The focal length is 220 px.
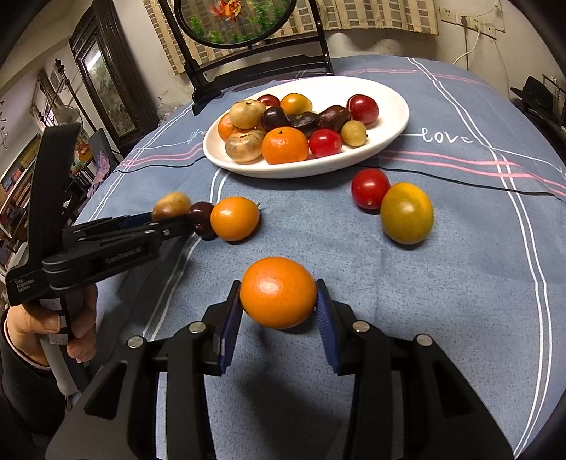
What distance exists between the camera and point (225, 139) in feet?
0.801

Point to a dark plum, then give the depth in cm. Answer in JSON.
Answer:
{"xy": [201, 217], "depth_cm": 17.3}

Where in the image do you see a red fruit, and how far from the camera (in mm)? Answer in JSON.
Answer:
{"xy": [369, 189], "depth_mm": 143}

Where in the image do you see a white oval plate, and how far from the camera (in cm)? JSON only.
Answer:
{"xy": [300, 171], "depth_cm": 17.0}

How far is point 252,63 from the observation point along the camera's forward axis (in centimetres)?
93.3

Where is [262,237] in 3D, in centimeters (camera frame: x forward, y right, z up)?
(17.1, -1.4, -0.5)

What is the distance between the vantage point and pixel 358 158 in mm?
165

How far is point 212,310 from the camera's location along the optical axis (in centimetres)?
9.0

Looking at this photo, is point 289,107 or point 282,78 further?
point 282,78

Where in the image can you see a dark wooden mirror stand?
[247, 70]

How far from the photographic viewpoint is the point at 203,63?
2.939ft

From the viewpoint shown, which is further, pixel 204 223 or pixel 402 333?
pixel 204 223

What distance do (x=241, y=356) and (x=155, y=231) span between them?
0.321 feet

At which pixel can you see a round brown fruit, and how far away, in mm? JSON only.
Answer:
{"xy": [171, 205], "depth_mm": 186}

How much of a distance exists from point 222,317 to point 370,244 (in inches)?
4.22

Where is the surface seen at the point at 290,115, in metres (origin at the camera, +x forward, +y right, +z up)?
(0.229, 0.013, 0.136)

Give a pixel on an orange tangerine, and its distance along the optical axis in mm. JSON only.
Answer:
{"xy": [278, 292], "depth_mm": 96}

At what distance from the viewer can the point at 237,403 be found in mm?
98

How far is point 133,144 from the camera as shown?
1370 millimetres

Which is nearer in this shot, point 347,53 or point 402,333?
point 402,333

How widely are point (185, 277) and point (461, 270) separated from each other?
0.209m

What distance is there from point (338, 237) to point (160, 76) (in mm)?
1676

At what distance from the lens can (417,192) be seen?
117mm
